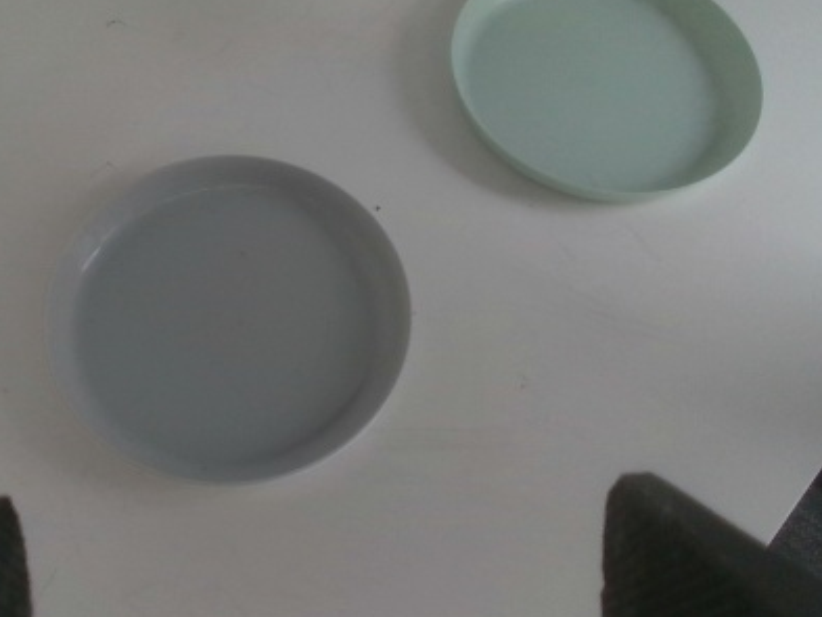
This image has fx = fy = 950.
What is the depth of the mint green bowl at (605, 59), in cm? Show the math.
Actual span ~ 19.5 cm
Edges: (455, 27), (754, 127)
Span in pixels = sqrt((754 - 455)**2 + (127 - 27)**2) = 315 px
Distance from the camera = focal length * actual span / span in pixels = 950 * 19.5 / 315 = 58.8 cm
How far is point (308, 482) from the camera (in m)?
0.475
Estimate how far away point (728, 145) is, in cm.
57.9
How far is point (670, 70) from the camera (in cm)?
62.1
